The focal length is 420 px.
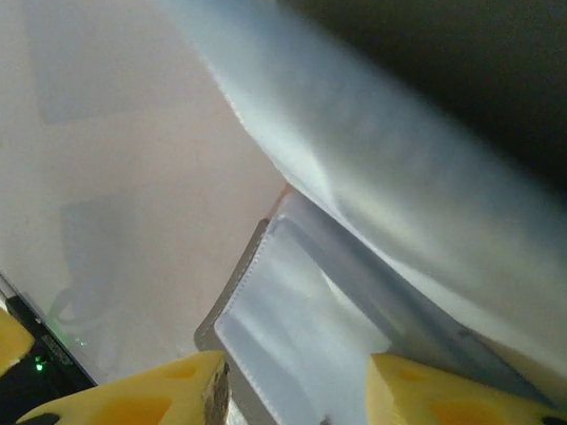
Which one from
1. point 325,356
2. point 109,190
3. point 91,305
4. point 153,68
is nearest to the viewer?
point 325,356

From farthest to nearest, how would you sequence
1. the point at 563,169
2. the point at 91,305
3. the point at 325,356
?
1. the point at 91,305
2. the point at 325,356
3. the point at 563,169

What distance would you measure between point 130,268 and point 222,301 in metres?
0.074

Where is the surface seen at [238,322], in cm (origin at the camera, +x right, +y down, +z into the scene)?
(-1.4, 3.4, 12.8)

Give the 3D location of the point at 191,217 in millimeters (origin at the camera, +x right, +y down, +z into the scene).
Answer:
(-32, 2, 144)

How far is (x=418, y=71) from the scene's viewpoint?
0.250ft

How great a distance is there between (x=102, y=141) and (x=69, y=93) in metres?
0.030

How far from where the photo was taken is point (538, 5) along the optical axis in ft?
0.202

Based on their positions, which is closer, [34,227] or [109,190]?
[109,190]

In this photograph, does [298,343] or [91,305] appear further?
[91,305]

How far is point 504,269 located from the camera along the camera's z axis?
0.207ft

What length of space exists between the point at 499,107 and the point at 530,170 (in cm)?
1.2

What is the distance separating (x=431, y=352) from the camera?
8.4 cm

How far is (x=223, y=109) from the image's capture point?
116 millimetres

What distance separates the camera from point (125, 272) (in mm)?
197

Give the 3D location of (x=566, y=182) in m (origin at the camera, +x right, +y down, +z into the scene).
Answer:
(0.045, -0.005, 0.065)

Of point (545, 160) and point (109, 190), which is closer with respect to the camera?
point (545, 160)

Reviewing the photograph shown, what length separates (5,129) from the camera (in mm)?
259

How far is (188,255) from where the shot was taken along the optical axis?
152 millimetres

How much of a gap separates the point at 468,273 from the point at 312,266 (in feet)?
0.137

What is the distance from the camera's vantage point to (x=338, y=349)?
0.102 metres

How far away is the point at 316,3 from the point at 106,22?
0.091 metres

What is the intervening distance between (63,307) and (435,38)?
0.301 meters
